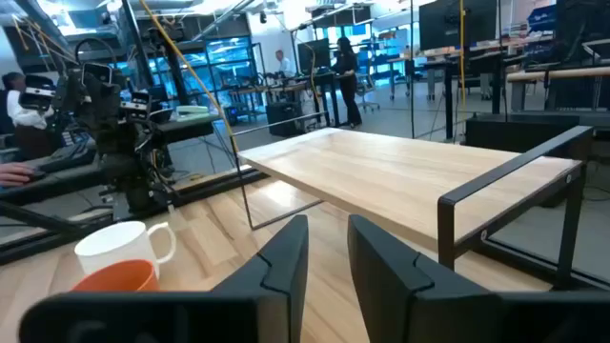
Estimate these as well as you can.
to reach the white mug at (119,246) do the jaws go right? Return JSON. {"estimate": false}
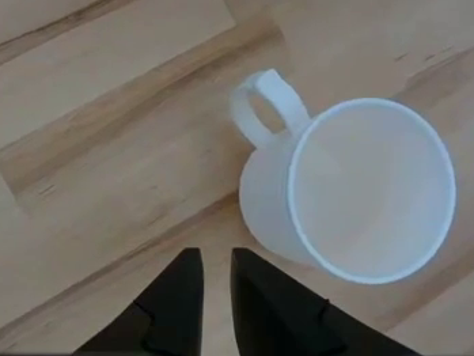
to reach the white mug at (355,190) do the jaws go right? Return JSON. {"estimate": true}
